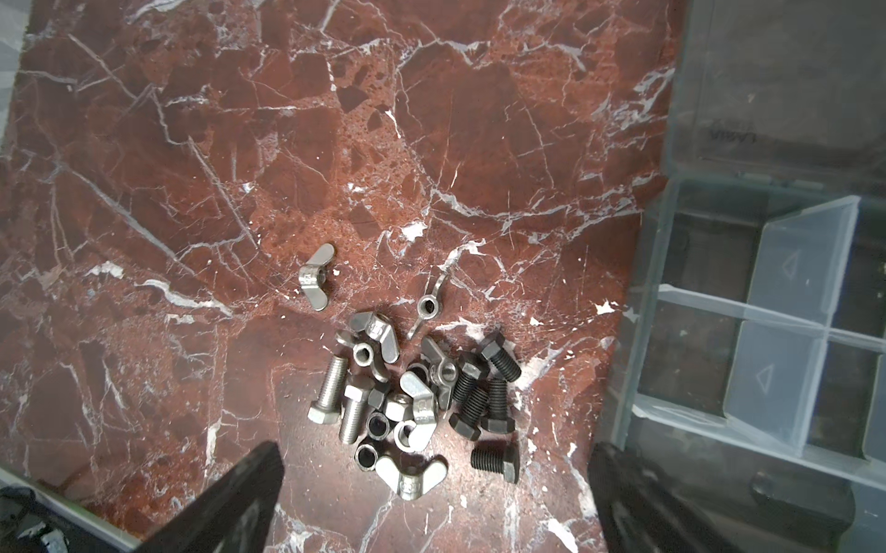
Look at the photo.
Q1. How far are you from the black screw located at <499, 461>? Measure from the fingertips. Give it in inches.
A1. 6.2

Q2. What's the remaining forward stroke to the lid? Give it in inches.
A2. 6.7

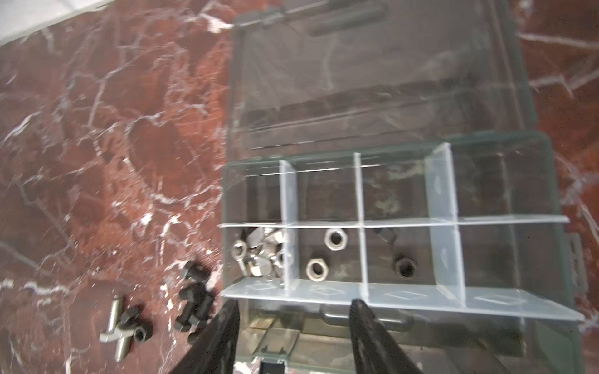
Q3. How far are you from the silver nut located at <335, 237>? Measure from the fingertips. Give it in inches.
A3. 6.1

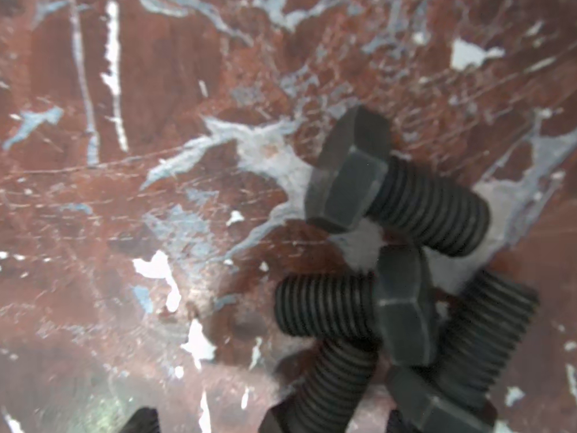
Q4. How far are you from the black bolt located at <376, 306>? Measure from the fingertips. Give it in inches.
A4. 1.7

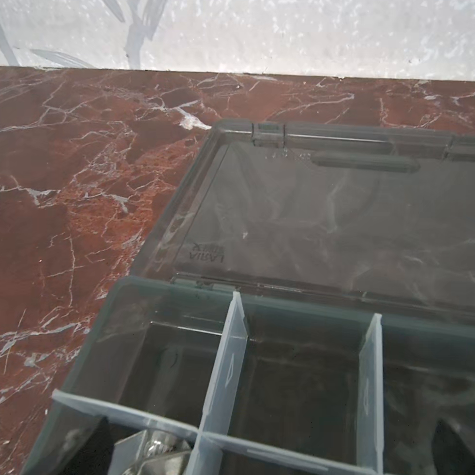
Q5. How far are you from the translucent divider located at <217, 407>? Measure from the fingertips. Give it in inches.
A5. 2.5

